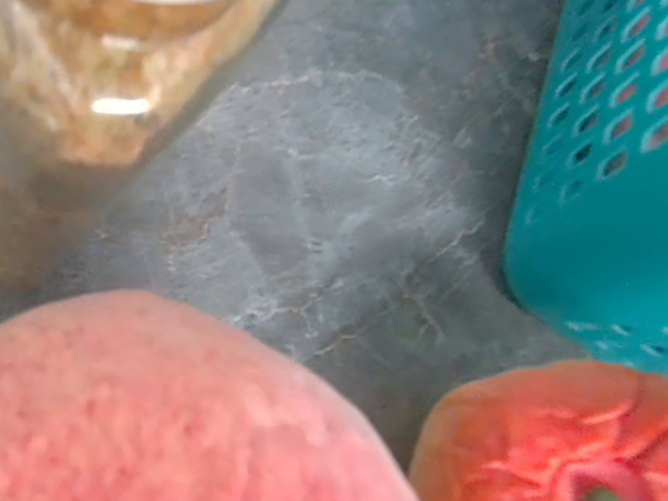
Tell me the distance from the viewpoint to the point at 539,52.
The point at 539,52 sits about 26.4 centimeters away.
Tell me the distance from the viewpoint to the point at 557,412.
The point at 557,412 sits about 15.3 centimeters away.
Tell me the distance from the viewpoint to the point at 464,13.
The point at 464,13 sits about 24.8 centimeters away.
